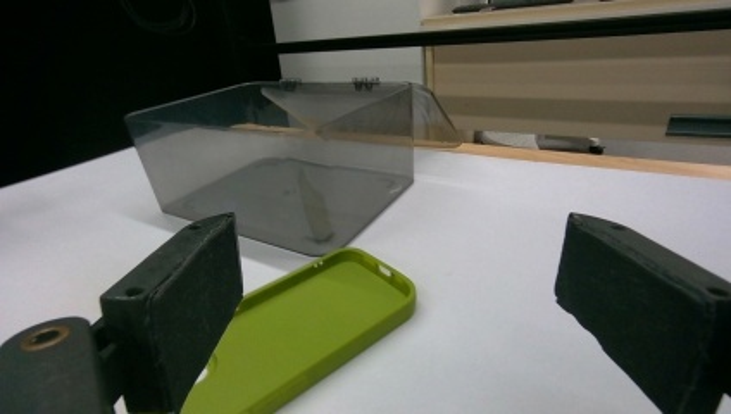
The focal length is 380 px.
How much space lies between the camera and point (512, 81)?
1.35 metres

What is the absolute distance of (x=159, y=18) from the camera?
137.8 cm

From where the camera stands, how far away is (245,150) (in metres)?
0.27

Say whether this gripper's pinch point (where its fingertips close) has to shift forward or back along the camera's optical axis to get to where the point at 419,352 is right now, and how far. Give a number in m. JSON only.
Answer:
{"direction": "forward", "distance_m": 0.086}

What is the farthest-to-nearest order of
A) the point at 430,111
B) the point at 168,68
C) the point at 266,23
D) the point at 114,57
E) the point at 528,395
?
the point at 266,23
the point at 168,68
the point at 114,57
the point at 430,111
the point at 528,395

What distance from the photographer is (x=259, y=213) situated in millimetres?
295

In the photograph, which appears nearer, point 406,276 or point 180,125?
point 406,276

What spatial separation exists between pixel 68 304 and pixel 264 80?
144.7cm

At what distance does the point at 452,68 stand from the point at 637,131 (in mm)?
664

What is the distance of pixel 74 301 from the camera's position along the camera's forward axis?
265 millimetres

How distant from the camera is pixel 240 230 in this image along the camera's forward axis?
32.2 cm

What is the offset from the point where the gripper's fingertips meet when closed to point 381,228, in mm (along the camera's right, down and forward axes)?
(6, 9, 203)

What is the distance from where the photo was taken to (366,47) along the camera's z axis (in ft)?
4.06

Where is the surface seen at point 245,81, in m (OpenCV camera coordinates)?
(-0.473, -0.503, 1.491)

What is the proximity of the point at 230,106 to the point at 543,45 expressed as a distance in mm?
1181

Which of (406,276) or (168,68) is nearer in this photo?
(406,276)

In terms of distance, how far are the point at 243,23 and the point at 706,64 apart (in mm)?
1541

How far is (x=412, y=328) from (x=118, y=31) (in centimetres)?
152.4

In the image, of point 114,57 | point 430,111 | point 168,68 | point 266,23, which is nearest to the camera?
point 430,111

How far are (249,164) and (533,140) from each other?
1.86 m

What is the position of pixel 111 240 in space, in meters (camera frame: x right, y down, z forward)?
(-0.232, 0.030, 0.340)

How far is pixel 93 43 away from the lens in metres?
1.20

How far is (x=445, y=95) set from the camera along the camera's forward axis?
150.2 cm

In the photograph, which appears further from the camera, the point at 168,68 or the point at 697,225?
the point at 168,68

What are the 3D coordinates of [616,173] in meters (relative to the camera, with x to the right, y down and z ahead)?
(0.246, -0.034, 0.362)

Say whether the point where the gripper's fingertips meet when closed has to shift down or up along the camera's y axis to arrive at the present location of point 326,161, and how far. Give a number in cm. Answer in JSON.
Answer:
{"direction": "up", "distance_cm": 4.0}

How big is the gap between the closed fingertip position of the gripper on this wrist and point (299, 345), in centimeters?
12.6
